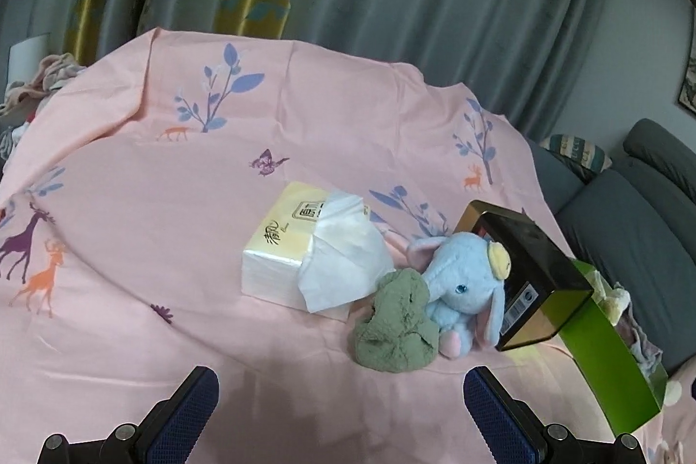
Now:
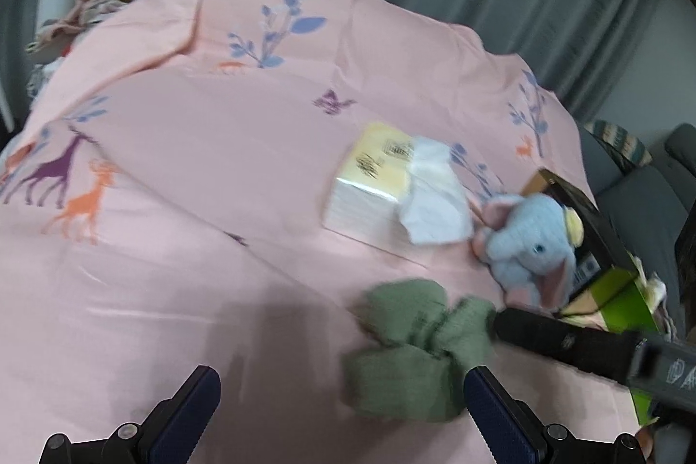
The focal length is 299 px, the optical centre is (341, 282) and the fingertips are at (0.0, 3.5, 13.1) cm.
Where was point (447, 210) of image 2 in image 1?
[347, 270]
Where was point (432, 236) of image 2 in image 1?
[329, 300]
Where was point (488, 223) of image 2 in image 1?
[415, 267]
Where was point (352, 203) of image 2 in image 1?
[260, 271]
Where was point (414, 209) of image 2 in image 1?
[310, 274]
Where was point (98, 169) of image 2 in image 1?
[51, 249]
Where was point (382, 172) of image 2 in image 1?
[285, 238]
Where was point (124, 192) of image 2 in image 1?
[71, 271]
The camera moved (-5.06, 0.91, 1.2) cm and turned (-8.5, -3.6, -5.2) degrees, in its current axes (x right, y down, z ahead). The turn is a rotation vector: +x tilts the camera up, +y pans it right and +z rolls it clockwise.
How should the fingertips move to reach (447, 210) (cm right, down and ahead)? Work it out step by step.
Match in image 1: (347, 270)
Lens distortion: too large to triangulate
Depth by eye ~ 18.3 cm
Right of the camera ~ 6.9 cm
Down from the camera ~ -4.8 cm
Offset = (right, down, depth) - fingertips = (6.9, -4.8, 18.3) - (0.0, 3.5, 13.1) = (6.9, -8.3, 5.2) cm
Between the fingers? no
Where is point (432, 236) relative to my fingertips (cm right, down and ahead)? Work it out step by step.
Match in image 1: (329, 300)
Lens distortion: small
Corrected for the turn = (329, 300) rotated by (8.5, 3.6, 5.2) degrees = (348, 255)
Shift in x = 348 - 432 = -84 px
Pixels from centre = 348 - 341 = 7 px
Depth = (focal length * move right - pixels from centre * move ahead) / shift = (299 * (-5.06) - 7 * 1.2) / (-84) = (-1512.94 - 8.4) / (-84) = -1521.34 / (-84) = 18.1 cm
Right of the camera ~ 5.7 cm
Down from the camera ~ -2.9 cm
Offset = (right, down, depth) - fingertips = (5.7, -2.9, 18.1) - (0.0, 3.5, 13.1) = (5.7, -6.4, 5.0) cm
Between the fingers? no
